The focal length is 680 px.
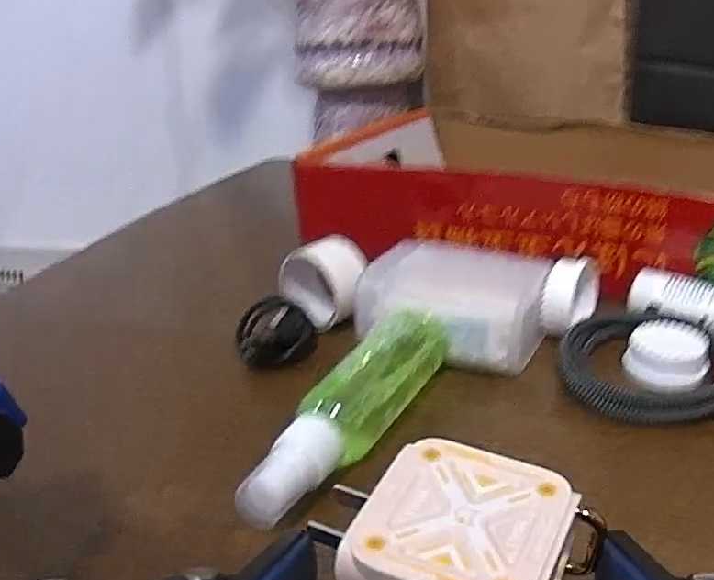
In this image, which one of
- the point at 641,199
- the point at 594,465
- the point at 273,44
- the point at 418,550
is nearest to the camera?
the point at 418,550

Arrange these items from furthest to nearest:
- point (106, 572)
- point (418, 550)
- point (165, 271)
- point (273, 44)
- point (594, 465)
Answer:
point (273, 44)
point (165, 271)
point (594, 465)
point (106, 572)
point (418, 550)

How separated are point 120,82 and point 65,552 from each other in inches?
33.96

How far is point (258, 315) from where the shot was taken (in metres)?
0.368

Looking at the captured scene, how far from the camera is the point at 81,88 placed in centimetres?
98.2

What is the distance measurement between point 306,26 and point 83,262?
31.8 cm

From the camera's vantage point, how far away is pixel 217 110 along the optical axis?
892 mm

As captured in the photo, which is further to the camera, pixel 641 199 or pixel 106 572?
pixel 641 199

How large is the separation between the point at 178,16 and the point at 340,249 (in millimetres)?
655

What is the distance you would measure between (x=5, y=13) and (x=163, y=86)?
40.0cm

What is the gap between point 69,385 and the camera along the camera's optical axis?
0.345 meters

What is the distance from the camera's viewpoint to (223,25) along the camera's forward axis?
2.750 feet

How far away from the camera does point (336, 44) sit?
2.112 feet

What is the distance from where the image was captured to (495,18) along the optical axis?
2.077 ft

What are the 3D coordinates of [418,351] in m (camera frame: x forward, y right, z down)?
(0.295, 0.027, 0.027)

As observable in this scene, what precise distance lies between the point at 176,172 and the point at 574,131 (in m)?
0.596

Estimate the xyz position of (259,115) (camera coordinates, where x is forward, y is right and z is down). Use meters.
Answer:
(0.864, -0.130, -0.228)

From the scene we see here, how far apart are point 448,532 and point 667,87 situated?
536mm

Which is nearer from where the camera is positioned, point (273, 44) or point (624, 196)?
point (624, 196)

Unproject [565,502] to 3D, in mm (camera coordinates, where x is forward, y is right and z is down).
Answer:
(123, 40, 41)

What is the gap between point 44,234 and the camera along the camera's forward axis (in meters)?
1.145

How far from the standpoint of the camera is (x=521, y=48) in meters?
0.625
